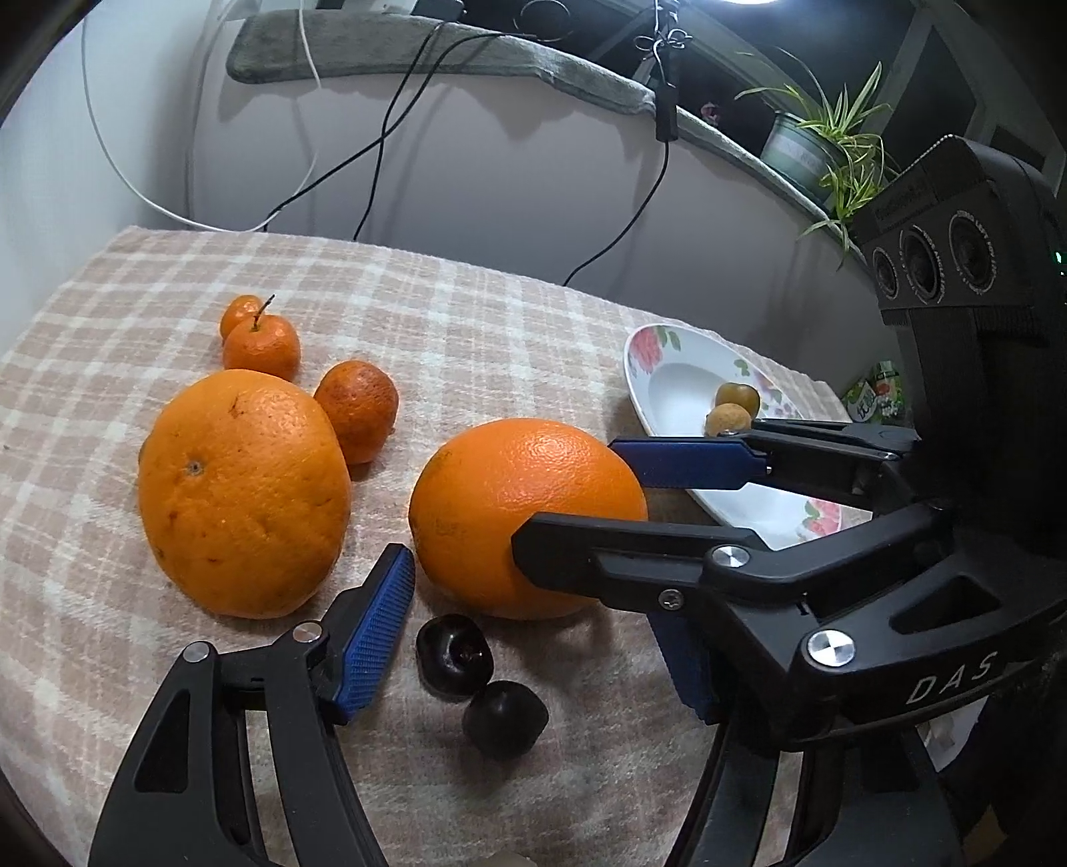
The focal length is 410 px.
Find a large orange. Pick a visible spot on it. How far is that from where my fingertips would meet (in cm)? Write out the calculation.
Where the fingertips would meet: at (525, 550), depth ≈ 13.1 cm
Large orange: at (505, 471), depth ≈ 10.4 cm
Forward = object depth − fingertip depth = 10.4 − 13.1 = -2.7 cm
Right of the fingertips ≈ -0.5 cm
Down from the fingertips ≈ -2.8 cm
Distance = √(forward² + right² + down²) = √((-2.7)² + (-0.5)² + (-2.8)²) = 3.9 cm
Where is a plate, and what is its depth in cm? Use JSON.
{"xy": [675, 365], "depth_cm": 25.7}
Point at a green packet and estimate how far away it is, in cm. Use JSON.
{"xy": [875, 399], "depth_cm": 62.8}
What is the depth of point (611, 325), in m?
0.30
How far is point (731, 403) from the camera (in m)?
0.25
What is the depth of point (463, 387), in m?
0.20
